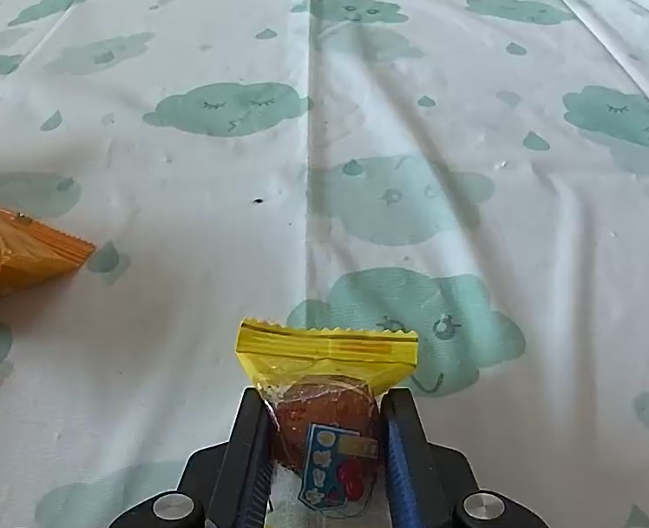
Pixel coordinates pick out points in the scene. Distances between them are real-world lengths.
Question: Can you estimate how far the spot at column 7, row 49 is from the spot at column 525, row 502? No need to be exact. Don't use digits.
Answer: Fifteen inches.

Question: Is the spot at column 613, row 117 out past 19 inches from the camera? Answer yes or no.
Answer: No.

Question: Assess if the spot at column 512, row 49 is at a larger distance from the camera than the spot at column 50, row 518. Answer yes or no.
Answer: Yes.

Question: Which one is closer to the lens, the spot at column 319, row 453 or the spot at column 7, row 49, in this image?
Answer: The spot at column 319, row 453.

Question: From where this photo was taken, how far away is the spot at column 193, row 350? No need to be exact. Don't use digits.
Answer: Six inches.

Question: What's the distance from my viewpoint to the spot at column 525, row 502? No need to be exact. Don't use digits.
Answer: Four inches.

